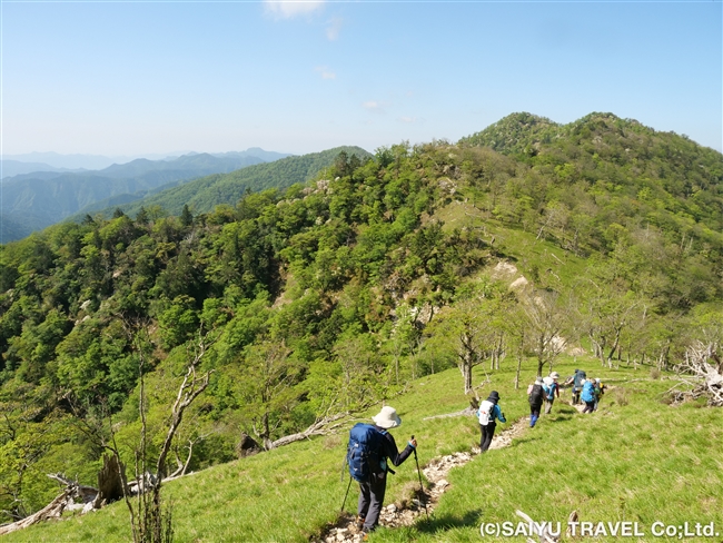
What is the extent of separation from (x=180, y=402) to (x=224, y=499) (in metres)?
9.39

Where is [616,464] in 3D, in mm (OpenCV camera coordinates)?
(6006, 4541, 8719)

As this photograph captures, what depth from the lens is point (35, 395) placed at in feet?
187

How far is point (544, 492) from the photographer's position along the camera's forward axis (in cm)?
791

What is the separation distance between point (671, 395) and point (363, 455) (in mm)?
16158

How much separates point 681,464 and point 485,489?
4.21 metres

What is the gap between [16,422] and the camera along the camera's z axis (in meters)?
35.7

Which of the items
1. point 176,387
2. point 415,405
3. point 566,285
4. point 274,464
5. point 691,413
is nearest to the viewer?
point 691,413

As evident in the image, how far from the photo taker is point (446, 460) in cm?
1170

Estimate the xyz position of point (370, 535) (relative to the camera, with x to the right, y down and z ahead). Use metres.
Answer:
(0.18, 4.90, 6.87)

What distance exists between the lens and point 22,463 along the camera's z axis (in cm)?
2914

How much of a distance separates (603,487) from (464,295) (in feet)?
166

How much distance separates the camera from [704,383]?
14.3 meters

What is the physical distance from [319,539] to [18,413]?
173ft

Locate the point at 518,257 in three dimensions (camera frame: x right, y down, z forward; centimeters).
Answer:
(3151, -278, 7419)

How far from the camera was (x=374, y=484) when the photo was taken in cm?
698

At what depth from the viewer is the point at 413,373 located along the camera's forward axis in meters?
54.7

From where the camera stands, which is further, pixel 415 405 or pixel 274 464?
pixel 415 405

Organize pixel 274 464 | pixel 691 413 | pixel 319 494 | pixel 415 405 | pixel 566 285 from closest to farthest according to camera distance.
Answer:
pixel 319 494 < pixel 691 413 < pixel 274 464 < pixel 415 405 < pixel 566 285

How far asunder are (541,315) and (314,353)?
189 ft

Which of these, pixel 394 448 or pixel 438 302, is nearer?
pixel 394 448

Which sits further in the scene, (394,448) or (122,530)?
(122,530)

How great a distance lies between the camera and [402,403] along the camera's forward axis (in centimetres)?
3422
